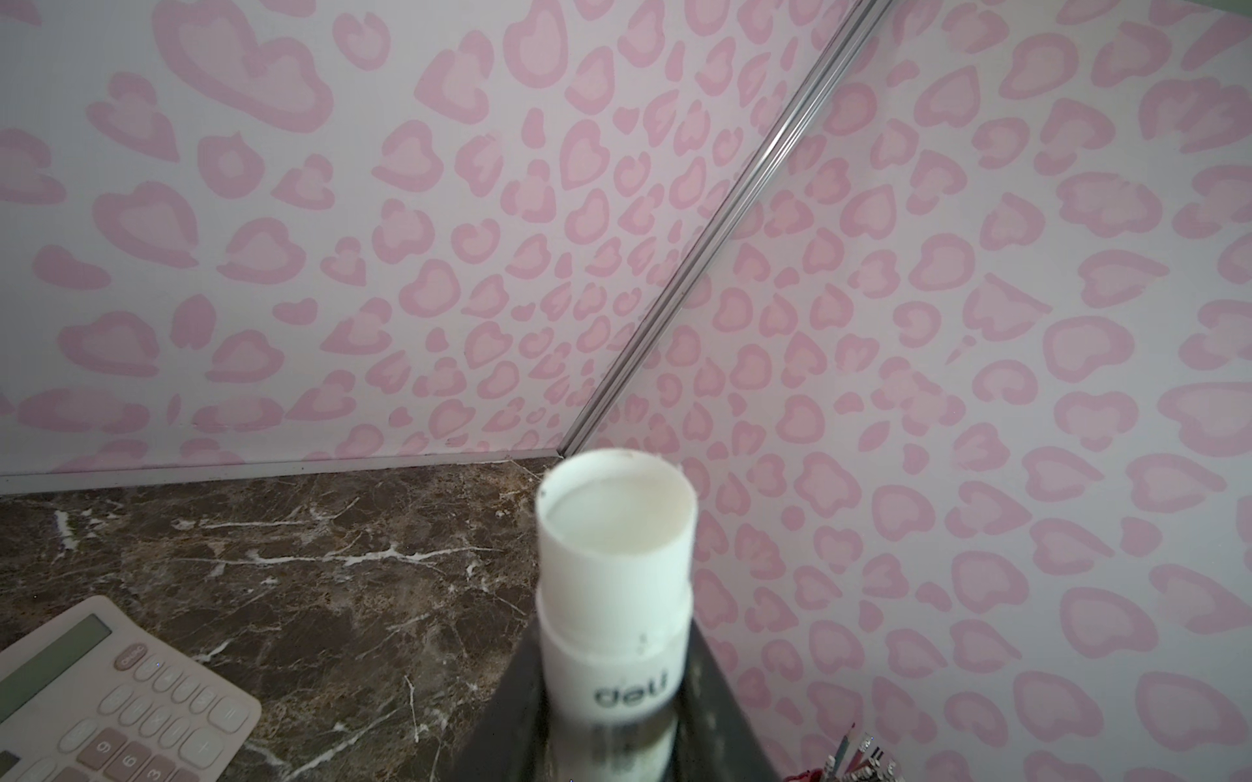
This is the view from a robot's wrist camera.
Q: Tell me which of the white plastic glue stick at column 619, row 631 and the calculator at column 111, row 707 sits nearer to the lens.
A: white plastic glue stick
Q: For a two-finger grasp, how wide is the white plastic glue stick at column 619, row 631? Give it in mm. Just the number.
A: 22
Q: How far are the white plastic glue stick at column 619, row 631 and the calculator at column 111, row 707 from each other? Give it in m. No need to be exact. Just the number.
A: 0.44
